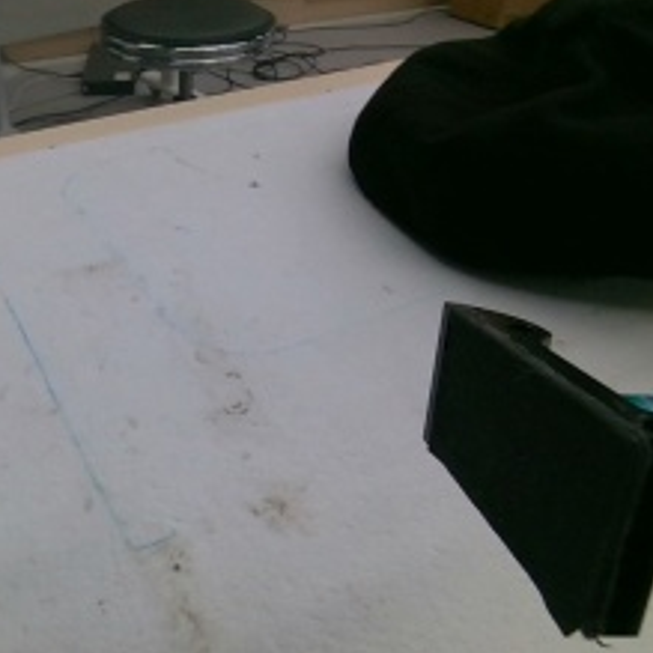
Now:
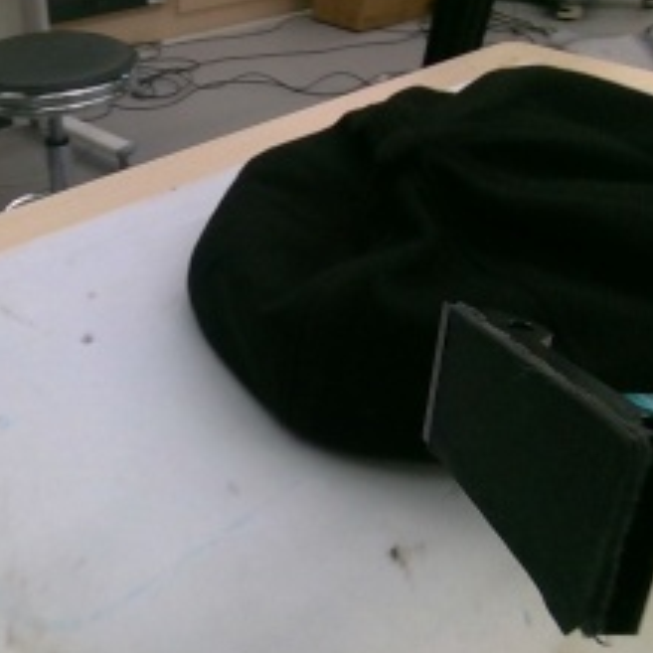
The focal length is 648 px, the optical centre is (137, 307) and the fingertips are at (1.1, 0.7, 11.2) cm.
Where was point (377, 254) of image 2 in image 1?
[543, 95]
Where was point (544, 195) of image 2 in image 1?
out of view
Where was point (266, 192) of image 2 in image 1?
[431, 71]
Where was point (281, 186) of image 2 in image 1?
[445, 68]
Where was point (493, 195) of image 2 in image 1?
out of view
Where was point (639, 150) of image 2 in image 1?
out of view
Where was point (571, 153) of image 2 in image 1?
out of view
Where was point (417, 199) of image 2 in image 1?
[587, 53]
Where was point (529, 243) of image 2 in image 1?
out of view
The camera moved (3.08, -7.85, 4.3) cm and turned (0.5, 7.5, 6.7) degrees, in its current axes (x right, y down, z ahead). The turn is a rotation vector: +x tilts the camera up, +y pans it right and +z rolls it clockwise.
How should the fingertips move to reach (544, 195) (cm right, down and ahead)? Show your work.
In image 1: out of view, so can't triangulate
Depth by eye ≈ 22.2 cm
Right of the camera ≈ 14.1 cm
Down from the camera ≈ -3.9 cm
Offset = (right, down, depth) - fingertips = (14.1, -3.9, 22.2) - (1.1, 0.7, 11.2) = (13.0, -4.6, 11.0) cm
Between the fingers? no
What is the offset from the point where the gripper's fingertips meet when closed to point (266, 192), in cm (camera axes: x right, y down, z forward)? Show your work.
In image 1: (431, 71)
Lens distortion: small
Corrected for the turn = (431, 71) rotated by (-0.5, -7.5, -6.7) degrees = (306, 62)
Disparity in y = 62 - 192 = -130 px
Pixels from centre = 62 - 307 = -245 px
Depth = (focal length * move down - pixels from centre * move ahead) / disparity = (648 * (-7.85) - (-245) * 4.3) / (-130) = (-5086.8 - (-1053.5)) / (-130) = -4033.3 / (-130) = 31.0 cm
Right of the camera = (x - centre x) * depth / focal length = (266 - 137) * 31.0 / 648 = 6.2 cm
Down from the camera = (y - centre y) * depth / focal length = (192 - 307) * 31.0 / 648 = -5.5 cm
Offset = (right, down, depth) - fingertips = (6.2, -5.5, 31.0) - (1.1, 0.7, 11.2) = (5.1, -6.2, 19.8) cm
Between the fingers? no
